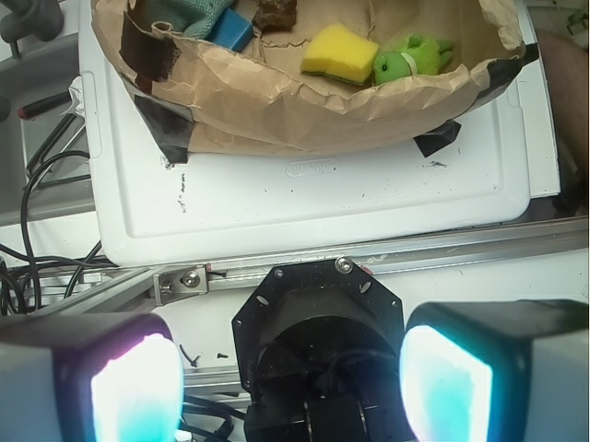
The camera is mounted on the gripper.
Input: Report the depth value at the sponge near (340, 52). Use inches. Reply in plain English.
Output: The sponge near (340, 52) sits 9.8 inches from the camera.
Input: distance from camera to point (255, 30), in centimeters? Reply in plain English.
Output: The distance from the camera to point (255, 30) is 27.2 centimeters.
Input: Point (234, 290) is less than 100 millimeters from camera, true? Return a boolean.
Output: false
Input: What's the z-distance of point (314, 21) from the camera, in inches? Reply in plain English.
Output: Point (314, 21) lies at roughly 10.8 inches from the camera.
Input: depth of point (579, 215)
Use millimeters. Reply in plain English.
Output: Looking through the camera, point (579, 215) is about 277 millimeters away.
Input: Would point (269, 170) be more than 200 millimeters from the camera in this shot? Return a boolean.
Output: true
